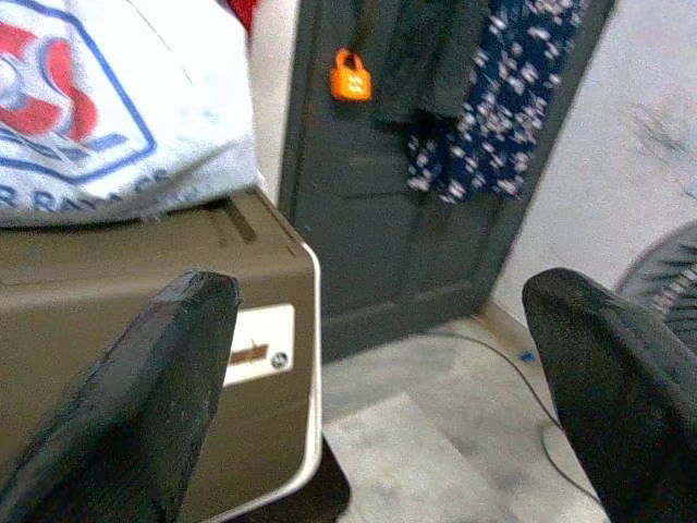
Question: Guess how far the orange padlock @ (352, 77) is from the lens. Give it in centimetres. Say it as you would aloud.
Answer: Seventy-two centimetres

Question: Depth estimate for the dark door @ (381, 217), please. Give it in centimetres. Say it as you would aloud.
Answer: Ninety-eight centimetres

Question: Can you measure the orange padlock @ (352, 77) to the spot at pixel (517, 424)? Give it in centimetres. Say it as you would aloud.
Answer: Eighty-nine centimetres

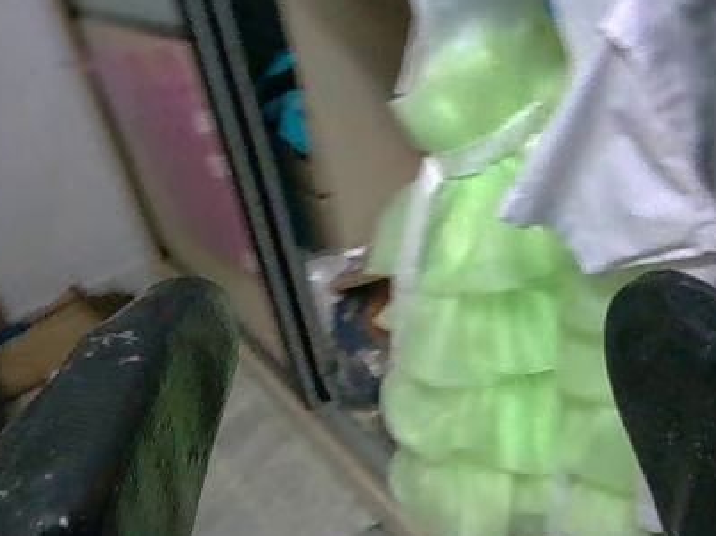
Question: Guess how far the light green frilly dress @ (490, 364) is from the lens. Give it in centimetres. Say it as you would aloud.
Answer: Seventy-four centimetres

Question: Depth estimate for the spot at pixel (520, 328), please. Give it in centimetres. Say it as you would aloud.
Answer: Seventy-two centimetres

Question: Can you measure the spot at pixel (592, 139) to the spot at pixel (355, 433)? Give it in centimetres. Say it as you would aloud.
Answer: Sixty-eight centimetres

